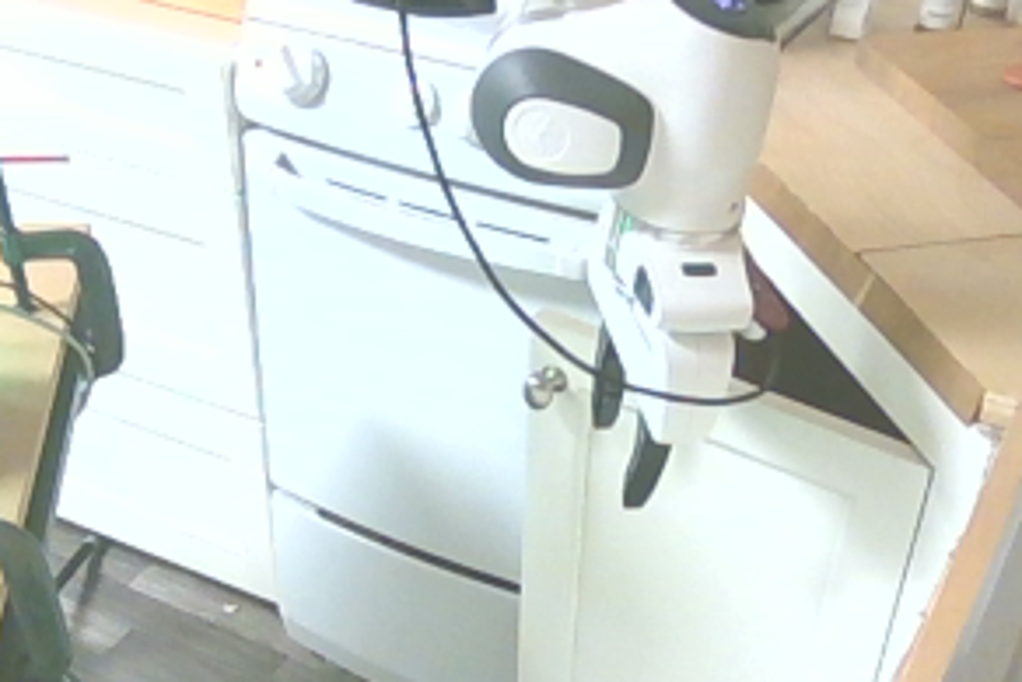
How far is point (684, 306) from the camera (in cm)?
82.3
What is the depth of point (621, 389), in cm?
101.9
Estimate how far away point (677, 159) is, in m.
0.808
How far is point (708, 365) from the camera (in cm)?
84.3
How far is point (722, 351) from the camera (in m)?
0.844
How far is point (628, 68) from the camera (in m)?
0.784
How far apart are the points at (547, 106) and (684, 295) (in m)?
0.138
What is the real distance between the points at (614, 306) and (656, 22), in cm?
22.2
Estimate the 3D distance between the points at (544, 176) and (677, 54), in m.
0.103
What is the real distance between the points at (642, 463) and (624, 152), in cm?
23.0
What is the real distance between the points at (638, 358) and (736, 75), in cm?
19.9
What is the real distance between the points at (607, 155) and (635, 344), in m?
0.149
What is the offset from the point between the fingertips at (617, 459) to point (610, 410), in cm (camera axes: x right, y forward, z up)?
-0.4, 1.9, 3.7
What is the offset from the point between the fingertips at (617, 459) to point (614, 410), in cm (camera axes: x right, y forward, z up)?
-0.1, 2.0, 3.7
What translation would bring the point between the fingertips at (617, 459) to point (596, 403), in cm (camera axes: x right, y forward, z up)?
-1.5, 1.2, 4.2
